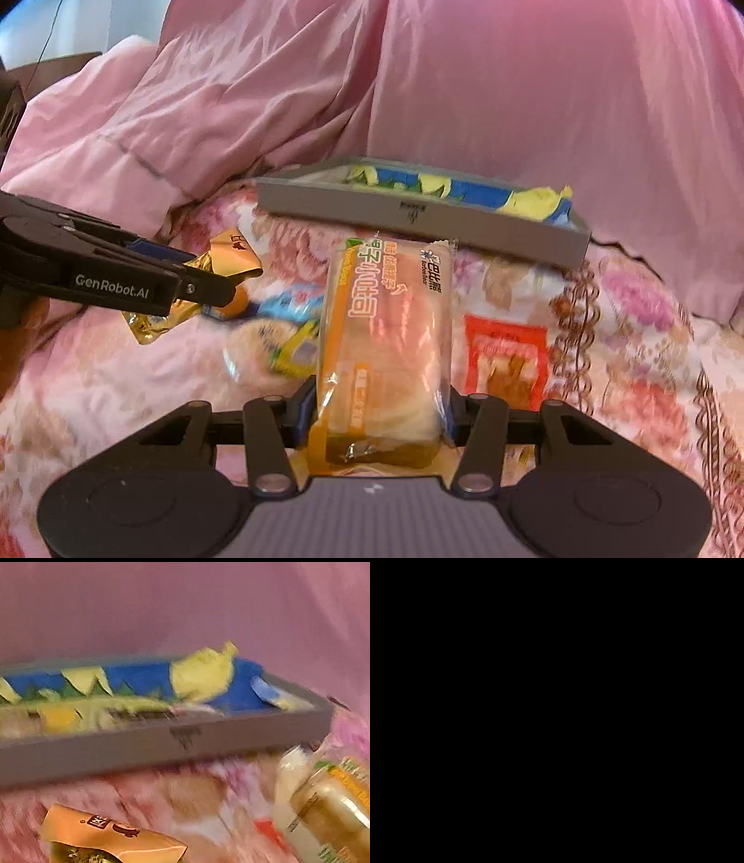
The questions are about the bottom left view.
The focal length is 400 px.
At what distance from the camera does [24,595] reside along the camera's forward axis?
0.448m

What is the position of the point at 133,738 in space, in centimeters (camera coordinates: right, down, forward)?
(-3.7, 1.9, 28.6)

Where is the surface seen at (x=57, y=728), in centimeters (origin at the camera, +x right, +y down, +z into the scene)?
(-11.8, 1.3, 36.0)

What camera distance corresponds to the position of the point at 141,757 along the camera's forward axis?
296mm

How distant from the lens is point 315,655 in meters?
0.687

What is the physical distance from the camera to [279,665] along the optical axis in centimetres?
67.8

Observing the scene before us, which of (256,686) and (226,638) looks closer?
(256,686)

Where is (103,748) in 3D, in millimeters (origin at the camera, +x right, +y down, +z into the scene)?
(-58, 25, 279)

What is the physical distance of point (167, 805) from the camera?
1.025 feet

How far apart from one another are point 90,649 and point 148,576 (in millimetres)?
134

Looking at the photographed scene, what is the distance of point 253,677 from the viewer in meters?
0.491

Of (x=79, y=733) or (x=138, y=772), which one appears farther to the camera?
(x=138, y=772)

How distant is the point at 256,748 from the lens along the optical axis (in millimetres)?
340

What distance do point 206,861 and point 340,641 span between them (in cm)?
52.6

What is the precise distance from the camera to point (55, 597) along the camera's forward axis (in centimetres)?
47.3

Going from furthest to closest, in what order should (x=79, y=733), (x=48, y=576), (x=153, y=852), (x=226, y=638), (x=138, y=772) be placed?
(x=226, y=638), (x=48, y=576), (x=138, y=772), (x=79, y=733), (x=153, y=852)

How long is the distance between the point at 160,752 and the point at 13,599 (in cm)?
29.0

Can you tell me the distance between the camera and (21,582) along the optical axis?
43.9cm

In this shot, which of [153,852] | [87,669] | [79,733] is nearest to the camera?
[153,852]

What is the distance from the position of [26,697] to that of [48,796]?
212 mm

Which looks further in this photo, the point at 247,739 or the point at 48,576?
the point at 48,576

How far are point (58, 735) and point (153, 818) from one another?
0.334 ft

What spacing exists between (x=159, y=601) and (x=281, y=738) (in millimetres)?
308
